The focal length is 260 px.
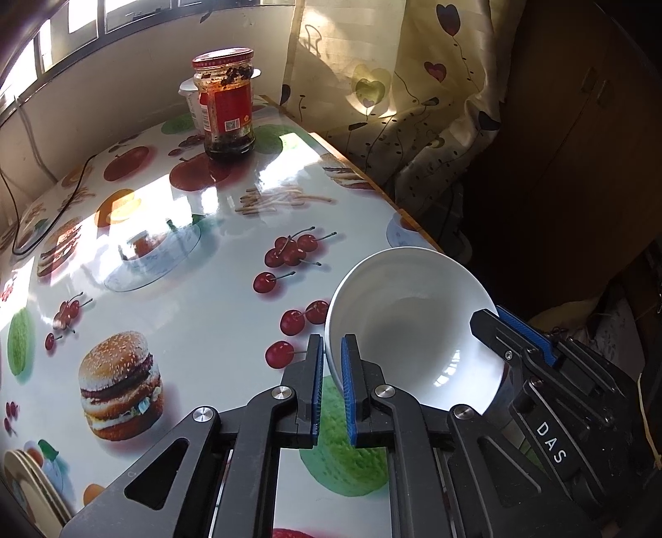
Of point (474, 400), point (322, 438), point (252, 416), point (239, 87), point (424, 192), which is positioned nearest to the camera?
point (252, 416)

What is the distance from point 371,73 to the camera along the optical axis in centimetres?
29.0

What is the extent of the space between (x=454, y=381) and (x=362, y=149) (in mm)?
393

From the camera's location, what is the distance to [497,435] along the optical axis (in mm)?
50

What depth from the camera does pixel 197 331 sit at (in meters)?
0.166

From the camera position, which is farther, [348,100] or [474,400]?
[348,100]

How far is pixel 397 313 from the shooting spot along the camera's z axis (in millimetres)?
151

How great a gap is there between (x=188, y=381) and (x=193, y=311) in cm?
5.4

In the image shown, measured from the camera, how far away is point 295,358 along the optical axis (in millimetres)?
167

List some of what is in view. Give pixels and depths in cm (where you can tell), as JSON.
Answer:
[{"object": "white bowl", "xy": [409, 327], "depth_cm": 15.3}, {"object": "red-lidded jar", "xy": [227, 108], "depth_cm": 20.6}, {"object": "glossy fruit-print tabletop", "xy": [198, 298], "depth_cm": 17.9}, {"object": "black cable", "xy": [64, 209]}]

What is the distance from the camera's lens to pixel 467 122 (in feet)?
1.132

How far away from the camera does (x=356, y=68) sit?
0.972 ft

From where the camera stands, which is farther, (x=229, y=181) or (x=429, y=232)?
(x=429, y=232)

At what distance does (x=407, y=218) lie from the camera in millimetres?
249

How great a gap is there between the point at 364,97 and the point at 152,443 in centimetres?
48.8

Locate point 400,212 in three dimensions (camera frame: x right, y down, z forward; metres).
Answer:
(0.075, -0.067, 0.251)

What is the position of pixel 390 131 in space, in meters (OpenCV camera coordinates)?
(0.107, -0.253, 0.380)

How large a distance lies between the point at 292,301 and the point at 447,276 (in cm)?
11.1
